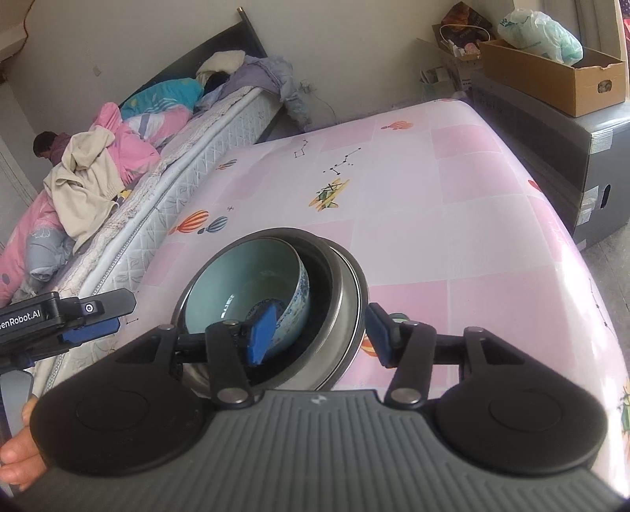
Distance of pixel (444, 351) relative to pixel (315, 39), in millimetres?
About 1877 mm.
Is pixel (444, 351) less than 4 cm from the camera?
No.
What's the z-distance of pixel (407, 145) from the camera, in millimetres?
About 427 mm.
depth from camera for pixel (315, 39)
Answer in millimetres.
About 1486 mm.
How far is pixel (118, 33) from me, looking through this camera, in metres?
About 1.439 m.
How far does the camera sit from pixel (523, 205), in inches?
About 10.1 in.
